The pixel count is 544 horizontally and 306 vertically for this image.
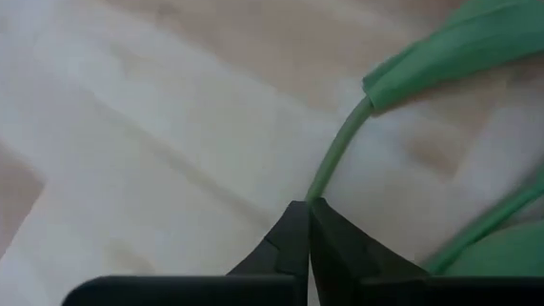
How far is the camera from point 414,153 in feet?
0.341

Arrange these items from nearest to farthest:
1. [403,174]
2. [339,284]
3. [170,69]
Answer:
[339,284] < [403,174] < [170,69]

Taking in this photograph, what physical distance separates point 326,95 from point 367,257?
2.51 inches

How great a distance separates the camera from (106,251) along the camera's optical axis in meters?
0.123

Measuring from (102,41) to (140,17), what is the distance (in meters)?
0.020

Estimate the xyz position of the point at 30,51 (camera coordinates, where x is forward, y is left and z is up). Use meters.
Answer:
(0.146, 0.113, 0.047)

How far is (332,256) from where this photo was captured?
2.86 inches

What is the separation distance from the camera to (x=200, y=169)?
11.8 cm

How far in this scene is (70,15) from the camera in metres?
0.143

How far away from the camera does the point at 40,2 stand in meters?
0.148

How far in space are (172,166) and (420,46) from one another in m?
0.099

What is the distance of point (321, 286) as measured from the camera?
0.086m

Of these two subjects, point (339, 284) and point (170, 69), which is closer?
point (339, 284)

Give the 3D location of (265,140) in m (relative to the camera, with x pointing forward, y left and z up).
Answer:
(0.114, 0.002, 0.005)

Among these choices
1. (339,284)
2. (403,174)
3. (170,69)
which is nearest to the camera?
(339,284)

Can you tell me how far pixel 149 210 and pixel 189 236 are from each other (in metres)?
0.020

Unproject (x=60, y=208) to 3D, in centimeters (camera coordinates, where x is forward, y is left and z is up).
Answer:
(13.1, 8.9, -2.3)

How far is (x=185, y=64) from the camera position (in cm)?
12.6

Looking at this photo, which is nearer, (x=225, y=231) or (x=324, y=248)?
(x=324, y=248)

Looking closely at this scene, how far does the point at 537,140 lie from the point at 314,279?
0.084m

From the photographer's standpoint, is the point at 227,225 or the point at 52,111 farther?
the point at 52,111

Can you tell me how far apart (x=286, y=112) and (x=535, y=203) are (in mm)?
86

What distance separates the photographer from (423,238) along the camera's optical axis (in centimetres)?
9.9
